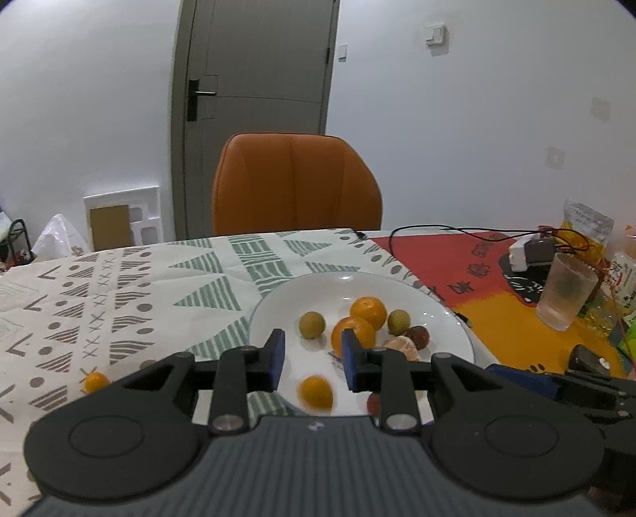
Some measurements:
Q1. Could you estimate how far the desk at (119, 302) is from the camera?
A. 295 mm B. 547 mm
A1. A

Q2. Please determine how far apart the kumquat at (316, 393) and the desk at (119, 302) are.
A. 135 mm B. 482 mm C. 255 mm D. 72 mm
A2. C

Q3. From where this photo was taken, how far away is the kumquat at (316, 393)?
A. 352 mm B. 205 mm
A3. B

